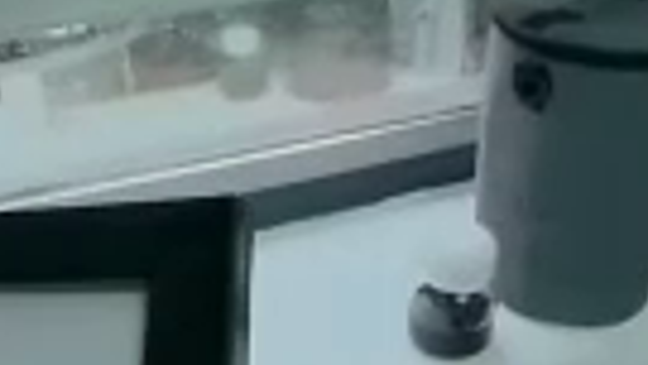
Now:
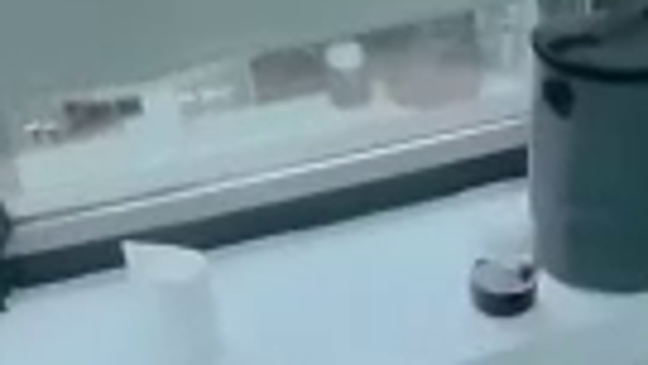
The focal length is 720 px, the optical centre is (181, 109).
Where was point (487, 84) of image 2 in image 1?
[396, 79]
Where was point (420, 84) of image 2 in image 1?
[322, 75]
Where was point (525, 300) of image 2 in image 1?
[478, 336]
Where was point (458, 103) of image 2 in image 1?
[365, 98]
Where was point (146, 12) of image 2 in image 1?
out of view
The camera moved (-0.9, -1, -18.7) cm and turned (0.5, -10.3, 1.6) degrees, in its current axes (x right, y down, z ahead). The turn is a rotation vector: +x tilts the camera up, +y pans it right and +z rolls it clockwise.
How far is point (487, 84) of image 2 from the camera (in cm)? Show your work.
Same point in image 1: (396, 79)
Lens distortion: too large to triangulate
Estimated depth: about 104.9 cm
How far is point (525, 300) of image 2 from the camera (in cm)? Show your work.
Same point in image 1: (478, 336)
Lens distortion: too large to triangulate
Estimated depth: about 69.8 cm
